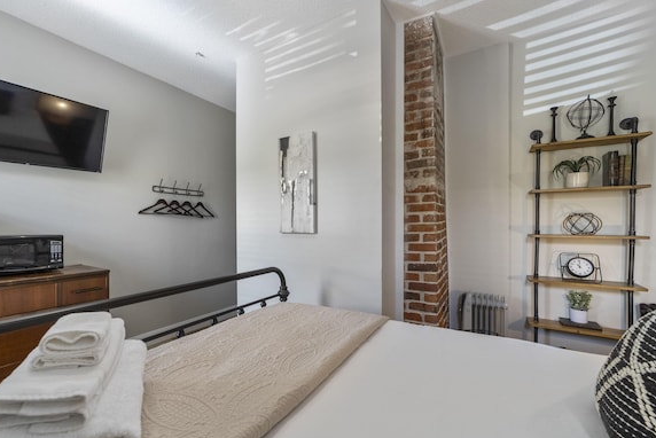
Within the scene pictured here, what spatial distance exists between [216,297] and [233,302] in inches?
10.9

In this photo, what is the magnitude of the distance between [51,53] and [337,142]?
2.27 meters

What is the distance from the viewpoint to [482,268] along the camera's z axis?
259 cm

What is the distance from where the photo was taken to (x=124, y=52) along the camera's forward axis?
7.91ft

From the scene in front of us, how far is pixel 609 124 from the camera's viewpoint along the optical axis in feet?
7.24

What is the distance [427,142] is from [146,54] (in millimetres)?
2410

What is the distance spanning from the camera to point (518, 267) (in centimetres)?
250

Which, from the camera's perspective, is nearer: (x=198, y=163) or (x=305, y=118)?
(x=305, y=118)

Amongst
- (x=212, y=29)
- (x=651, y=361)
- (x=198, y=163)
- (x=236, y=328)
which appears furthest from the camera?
(x=198, y=163)

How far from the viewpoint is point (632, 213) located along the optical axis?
212 centimetres

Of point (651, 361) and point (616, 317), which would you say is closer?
point (651, 361)

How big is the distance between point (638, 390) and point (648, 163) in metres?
2.29

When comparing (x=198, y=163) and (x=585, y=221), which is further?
(x=198, y=163)

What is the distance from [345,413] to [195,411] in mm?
364

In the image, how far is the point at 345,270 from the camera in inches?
79.4

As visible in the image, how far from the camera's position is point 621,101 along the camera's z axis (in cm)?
221

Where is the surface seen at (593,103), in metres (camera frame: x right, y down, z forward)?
(1.94, -0.84, 2.28)

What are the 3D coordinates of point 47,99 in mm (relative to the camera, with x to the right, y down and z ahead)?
(-1969, -839, 1996)

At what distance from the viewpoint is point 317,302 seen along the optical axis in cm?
211

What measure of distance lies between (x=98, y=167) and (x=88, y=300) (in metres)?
1.07

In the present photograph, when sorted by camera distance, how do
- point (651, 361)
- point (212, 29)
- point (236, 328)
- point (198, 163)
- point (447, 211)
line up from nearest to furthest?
point (651, 361) < point (236, 328) < point (212, 29) < point (447, 211) < point (198, 163)

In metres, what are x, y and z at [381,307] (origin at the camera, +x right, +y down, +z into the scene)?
(0.33, 0.56, 1.91)

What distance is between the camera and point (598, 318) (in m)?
2.30
